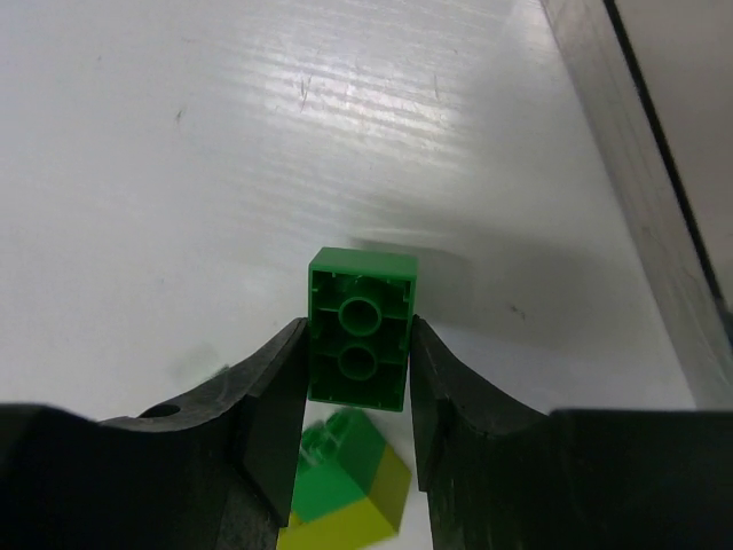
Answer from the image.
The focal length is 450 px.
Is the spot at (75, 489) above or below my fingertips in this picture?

Below

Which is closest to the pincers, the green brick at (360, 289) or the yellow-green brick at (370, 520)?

The green brick

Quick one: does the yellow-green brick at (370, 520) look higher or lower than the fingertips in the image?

Lower

